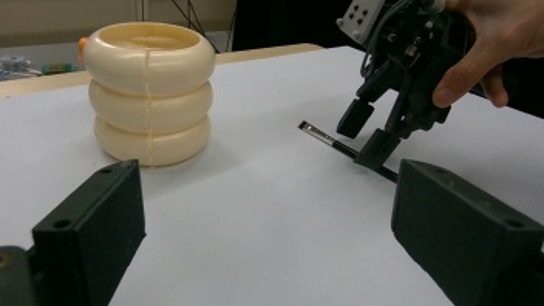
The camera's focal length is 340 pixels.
The holder has a width of 0.099 m.
Comparing the handle and the holder, the smaller distance from the camera belongs to the holder.
